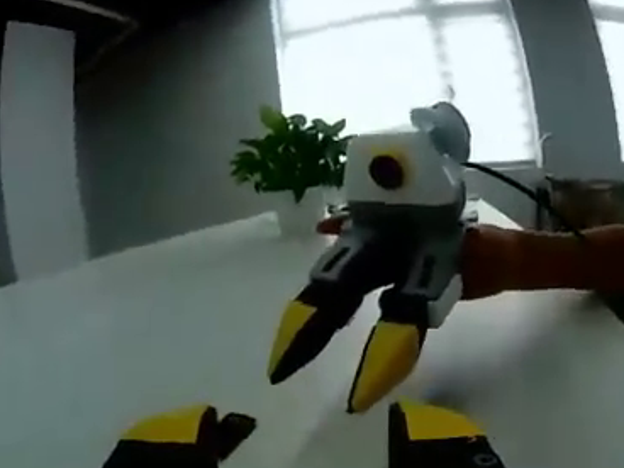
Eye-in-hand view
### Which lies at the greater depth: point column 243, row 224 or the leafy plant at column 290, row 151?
Point column 243, row 224

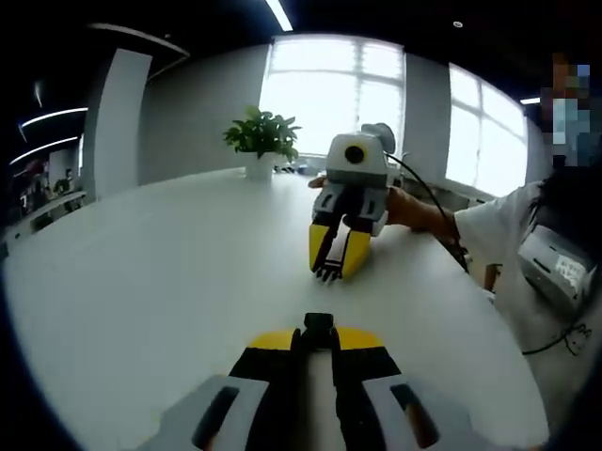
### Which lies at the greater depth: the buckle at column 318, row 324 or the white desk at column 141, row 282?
The white desk

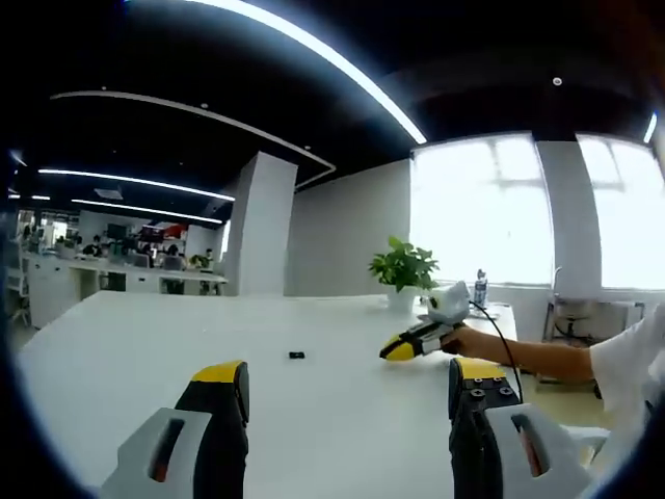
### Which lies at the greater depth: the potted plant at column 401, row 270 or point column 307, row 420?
The potted plant at column 401, row 270

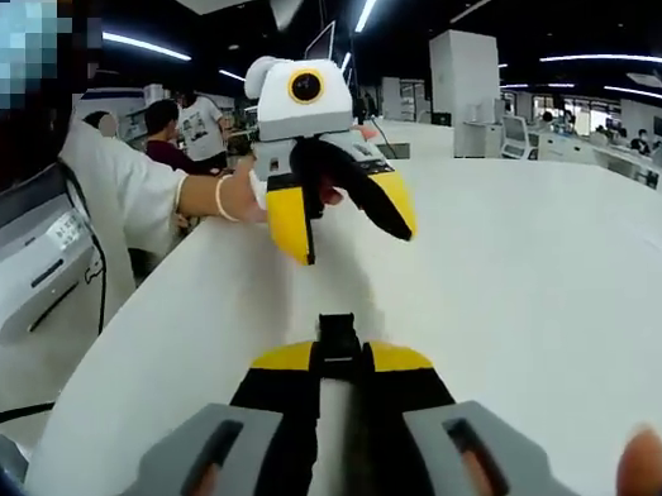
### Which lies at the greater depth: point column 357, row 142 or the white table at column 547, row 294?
Point column 357, row 142

